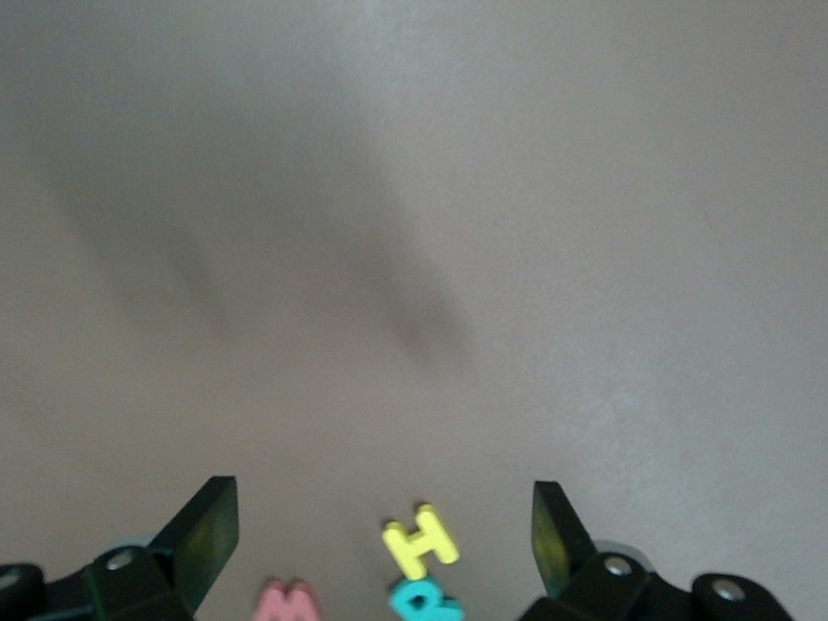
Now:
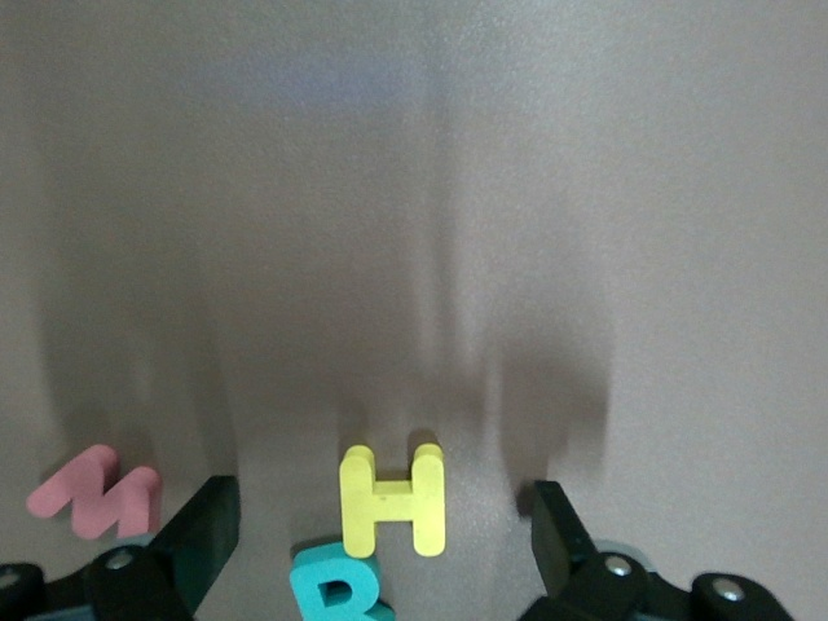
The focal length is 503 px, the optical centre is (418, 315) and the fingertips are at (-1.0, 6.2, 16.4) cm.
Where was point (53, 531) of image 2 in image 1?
out of view
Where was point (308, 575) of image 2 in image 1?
[400, 598]
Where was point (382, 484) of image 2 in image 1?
[411, 536]
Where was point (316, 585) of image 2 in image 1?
[406, 602]
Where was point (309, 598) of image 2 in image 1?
[406, 610]
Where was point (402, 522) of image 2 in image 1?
[429, 552]
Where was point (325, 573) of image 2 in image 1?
[408, 594]
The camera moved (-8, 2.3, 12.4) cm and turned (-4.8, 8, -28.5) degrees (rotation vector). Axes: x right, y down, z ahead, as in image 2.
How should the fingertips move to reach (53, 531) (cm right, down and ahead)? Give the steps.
In image 1: out of view, so can't triangulate
Estimated depth ≈ 15.1 cm
Right of the camera = (x - centre x) · depth / focal length = (53 - 418) · 15.1 / 503 = -11.0 cm
Down from the camera = (y - centre y) · depth / focal length = (531 - 315) · 15.1 / 503 = 6.5 cm
Offset = (right, down, depth) - fingertips = (-11.0, 6.5, 15.1) - (-1.0, 6.2, 16.4) = (-10.0, 0.3, -1.3) cm
Would the fingertips close on that exact spot? no
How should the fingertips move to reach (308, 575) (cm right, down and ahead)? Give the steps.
In image 1: (400, 598)
Lens distortion: small
Corrected for the turn = (400, 598) rotated by (4.8, -8, 28.5) degrees = (211, 496)
Shift in x = 211 - 308 = -97 px
Pixels from centre = 211 - 418 = -207 px
Depth = (focal length · move right - pixels from centre · move ahead) / shift = (503 · (-8) - (-207) · 12.4) / (-97) = (-4024 - (-2566.8)) / (-97) = -1457.2 / (-97) = 15.0 cm
Right of the camera = (x - centre x) · depth / focal length = (308 - 418) · 15.0 / 503 = -3.3 cm
Down from the camera = (y - centre y) · depth / focal length = (575 - 315) · 15.0 / 503 = 7.8 cm
Offset = (right, down, depth) - fingertips = (-3.3, 7.8, 15.0) - (-1.0, 6.2, 16.4) = (-2.3, 1.6, -1.4) cm
Would the fingertips close on that exact spot? maybe
